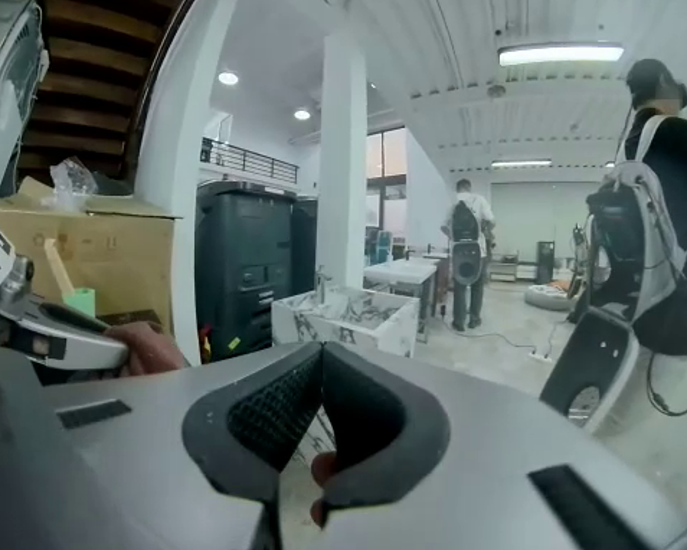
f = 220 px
**Pixel x=434, y=91 is how far from the camera (meters)? Digits only.**
2.02

**Give me the range from the camera to pixel x=259, y=196. Use meters. Digits only.**
1.05

**How far is pixel x=497, y=298 from me, looking through this camera (meters)? Digits only.**
3.55

**Work out how far pixel x=359, y=236 is from the camera's viewpoint. Use meters. Digits only.**
1.32

**Taking depth into account, what's the distance between pixel x=359, y=236 and pixel x=346, y=267 (meters)? Digits only.**
0.21

**Is pixel x=346, y=267 less than 2.2 m out from the lens? (Y/N)**
Y

**Range to pixel x=428, y=115 (meters)? Digits only.**
2.54

**If I'm looking through this camera, how far away is pixel x=324, y=347 (meters)? Digits only.**
0.11

